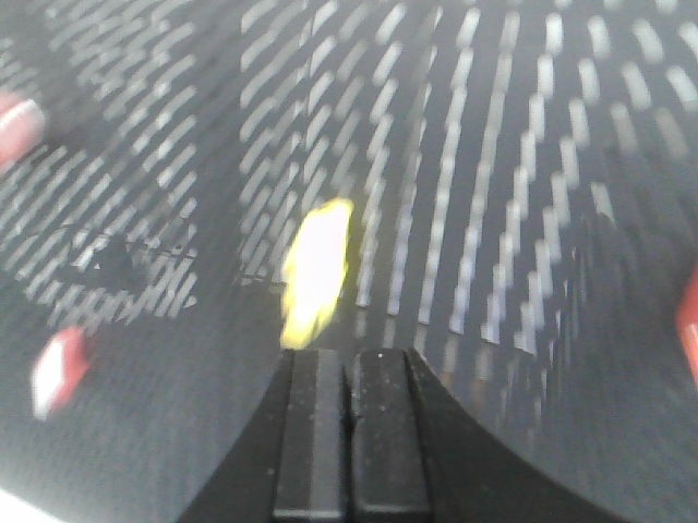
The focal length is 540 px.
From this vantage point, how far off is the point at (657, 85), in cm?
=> ~19.9 centimetres
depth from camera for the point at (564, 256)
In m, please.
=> ~0.229 metres
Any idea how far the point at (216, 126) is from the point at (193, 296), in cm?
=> ~10.1 centimetres
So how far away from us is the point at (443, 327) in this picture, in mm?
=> ~260 millimetres
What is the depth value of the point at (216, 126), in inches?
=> ~10.9 inches
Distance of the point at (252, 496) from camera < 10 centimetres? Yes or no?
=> Yes
